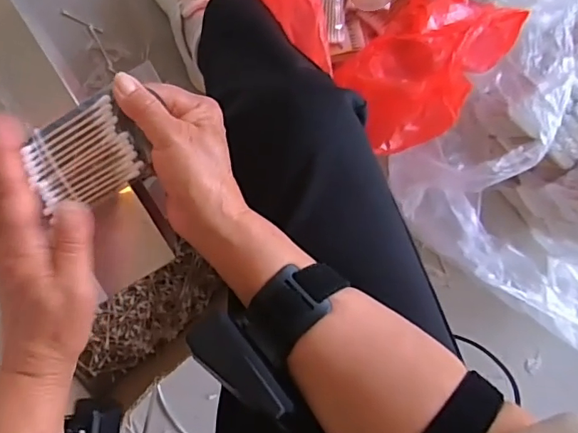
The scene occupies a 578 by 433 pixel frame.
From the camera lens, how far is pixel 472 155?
0.74 m

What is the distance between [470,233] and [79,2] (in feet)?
2.11

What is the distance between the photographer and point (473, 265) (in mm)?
618

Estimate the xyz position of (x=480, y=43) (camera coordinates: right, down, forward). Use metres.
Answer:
(0.227, -0.213, 0.632)

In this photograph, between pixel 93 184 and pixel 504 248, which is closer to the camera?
pixel 93 184

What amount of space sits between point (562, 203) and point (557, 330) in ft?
0.51

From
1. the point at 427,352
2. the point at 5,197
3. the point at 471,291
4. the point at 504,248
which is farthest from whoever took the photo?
the point at 471,291

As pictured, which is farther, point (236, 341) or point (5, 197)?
point (236, 341)

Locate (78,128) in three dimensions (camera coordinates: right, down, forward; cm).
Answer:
(-14.4, -6.0, 31.6)

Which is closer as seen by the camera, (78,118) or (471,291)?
(78,118)

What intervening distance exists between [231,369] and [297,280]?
6.7cm

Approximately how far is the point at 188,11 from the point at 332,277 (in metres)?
0.47

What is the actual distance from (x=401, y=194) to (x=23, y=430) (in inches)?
21.62

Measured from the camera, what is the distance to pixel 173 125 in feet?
0.98

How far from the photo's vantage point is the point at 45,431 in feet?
0.92

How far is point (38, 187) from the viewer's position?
319mm

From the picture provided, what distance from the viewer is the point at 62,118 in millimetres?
315

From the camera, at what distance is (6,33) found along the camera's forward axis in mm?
299

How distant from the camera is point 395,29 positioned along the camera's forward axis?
2.132 ft

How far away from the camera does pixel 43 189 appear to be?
0.32 metres

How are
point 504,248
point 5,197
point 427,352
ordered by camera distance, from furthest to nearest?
1. point 504,248
2. point 427,352
3. point 5,197

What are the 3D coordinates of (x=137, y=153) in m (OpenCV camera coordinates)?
(-0.104, -0.043, 0.325)

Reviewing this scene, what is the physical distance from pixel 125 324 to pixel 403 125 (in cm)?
50.1
